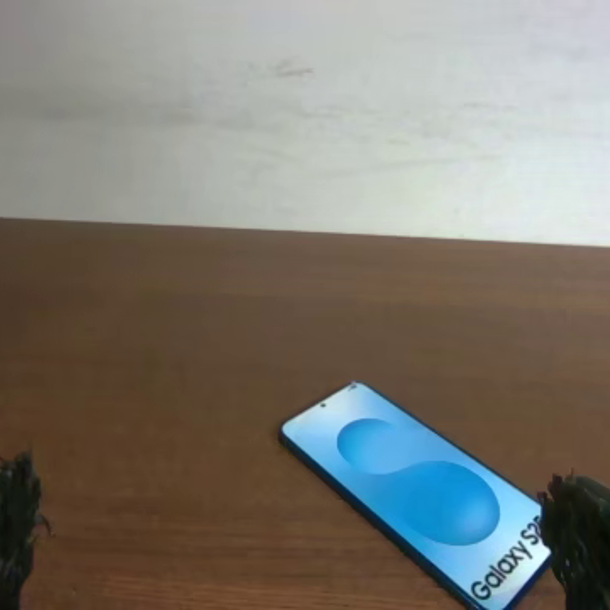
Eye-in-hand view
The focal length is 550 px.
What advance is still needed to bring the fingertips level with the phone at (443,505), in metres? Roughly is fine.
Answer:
0.15 m.
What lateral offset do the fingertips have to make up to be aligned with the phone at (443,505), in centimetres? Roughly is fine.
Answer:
Right by 8 cm.
